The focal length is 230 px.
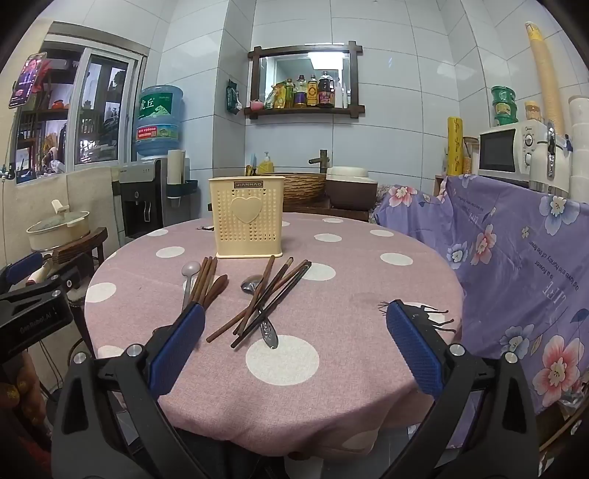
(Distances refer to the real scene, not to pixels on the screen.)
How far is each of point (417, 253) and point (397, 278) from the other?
0.519ft

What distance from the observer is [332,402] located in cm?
14.6

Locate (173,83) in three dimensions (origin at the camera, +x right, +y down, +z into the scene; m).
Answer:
(-0.744, -0.943, 0.996)

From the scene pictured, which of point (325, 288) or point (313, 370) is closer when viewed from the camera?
point (313, 370)

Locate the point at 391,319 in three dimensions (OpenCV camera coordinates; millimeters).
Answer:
(49, 42, 103)

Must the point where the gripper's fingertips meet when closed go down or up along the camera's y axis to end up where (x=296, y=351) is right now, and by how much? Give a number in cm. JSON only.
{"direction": "down", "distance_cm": 7.7}

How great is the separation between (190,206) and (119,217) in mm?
443

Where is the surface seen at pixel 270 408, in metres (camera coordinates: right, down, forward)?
(-0.020, 0.134, 0.140)

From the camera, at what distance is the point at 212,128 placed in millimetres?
1044

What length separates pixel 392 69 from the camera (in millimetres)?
1074

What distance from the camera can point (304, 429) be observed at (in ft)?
0.411

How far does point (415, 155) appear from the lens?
1226 millimetres

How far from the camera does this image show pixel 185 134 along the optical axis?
107.8 cm

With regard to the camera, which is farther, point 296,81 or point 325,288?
point 296,81

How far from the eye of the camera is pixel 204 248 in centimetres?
48.2

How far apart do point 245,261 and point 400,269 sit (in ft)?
0.963

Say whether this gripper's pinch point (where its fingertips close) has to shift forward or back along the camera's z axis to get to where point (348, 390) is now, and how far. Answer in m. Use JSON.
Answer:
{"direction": "forward", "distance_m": 0.029}

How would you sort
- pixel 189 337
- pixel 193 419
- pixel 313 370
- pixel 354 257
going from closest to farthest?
pixel 189 337, pixel 193 419, pixel 313 370, pixel 354 257

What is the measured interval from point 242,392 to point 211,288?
176 mm

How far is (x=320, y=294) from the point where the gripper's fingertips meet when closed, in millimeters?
195

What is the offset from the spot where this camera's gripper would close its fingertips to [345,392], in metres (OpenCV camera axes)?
(0.041, 0.094, 0.026)

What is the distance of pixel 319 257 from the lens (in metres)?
0.447

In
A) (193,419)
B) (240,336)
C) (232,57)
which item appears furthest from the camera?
(232,57)

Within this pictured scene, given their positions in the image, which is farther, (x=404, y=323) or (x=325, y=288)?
(x=325, y=288)

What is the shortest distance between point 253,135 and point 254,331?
4.697 ft

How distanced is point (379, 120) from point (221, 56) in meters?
1.032

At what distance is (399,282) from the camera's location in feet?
1.126
